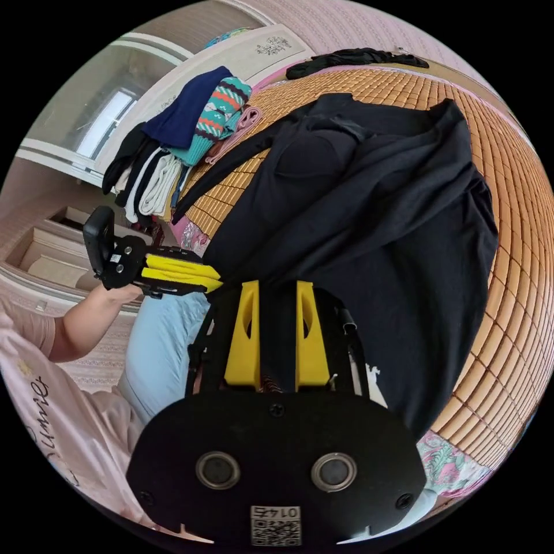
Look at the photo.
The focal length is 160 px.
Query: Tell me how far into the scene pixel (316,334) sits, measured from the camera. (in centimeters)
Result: Somewhere near 7.5 centimeters.
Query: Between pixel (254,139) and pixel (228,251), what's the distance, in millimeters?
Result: I'd say 284 millimeters.
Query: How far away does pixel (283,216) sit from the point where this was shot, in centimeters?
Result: Roughly 20.2 centimeters.
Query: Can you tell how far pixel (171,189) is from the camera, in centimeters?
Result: Its depth is about 47.6 centimeters.
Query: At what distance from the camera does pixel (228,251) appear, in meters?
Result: About 0.244 meters.
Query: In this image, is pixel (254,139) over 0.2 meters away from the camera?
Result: Yes.
